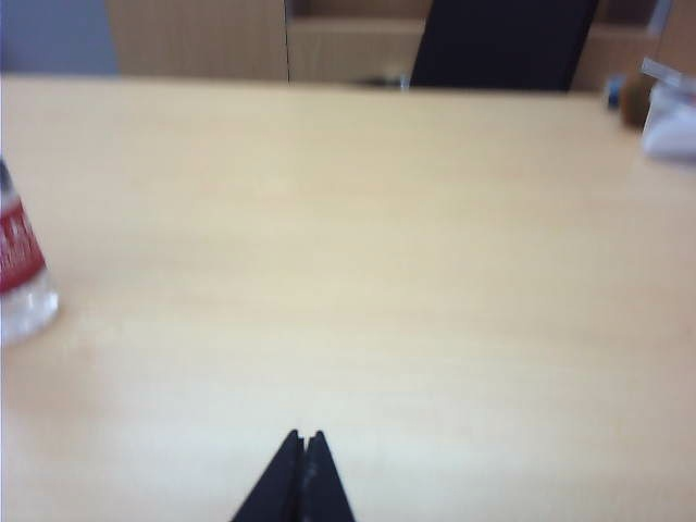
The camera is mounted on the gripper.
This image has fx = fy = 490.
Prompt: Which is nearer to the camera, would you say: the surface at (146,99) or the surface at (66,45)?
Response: The surface at (146,99)

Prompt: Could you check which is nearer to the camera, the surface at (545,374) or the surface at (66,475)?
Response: The surface at (66,475)

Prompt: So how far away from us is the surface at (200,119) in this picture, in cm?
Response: 71.9 centimeters

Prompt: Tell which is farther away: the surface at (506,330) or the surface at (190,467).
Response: The surface at (506,330)

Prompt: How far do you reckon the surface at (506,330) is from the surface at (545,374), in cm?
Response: 4.4 centimeters

